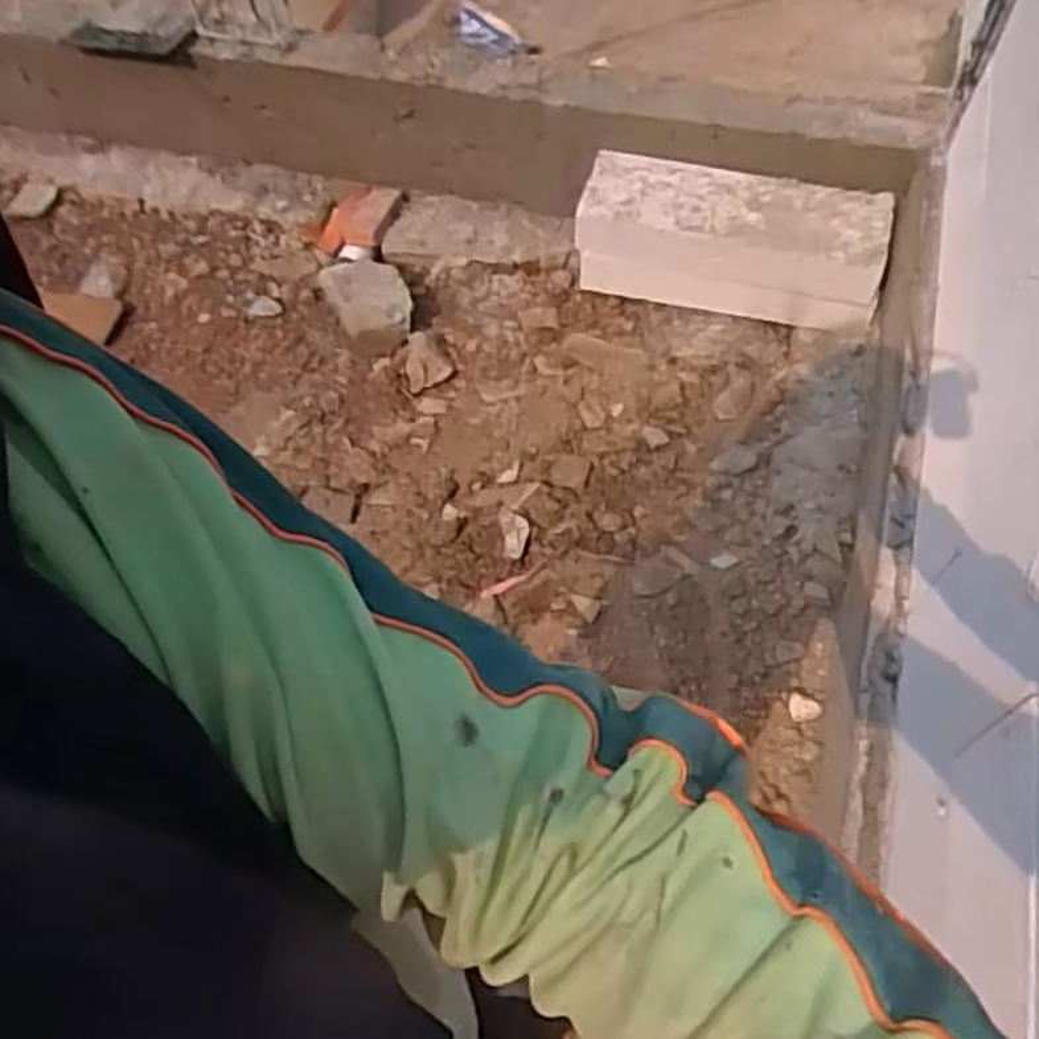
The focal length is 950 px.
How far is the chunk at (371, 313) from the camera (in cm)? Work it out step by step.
Endpoints: (323, 297), (412, 297)
Actual size ≈ 17.0 cm
Size in the image = 412 - 323 = 89 px
Distance from the camera = focal length · actual size / size in the image = 950 · 17.0 / 89 = 181.5 cm
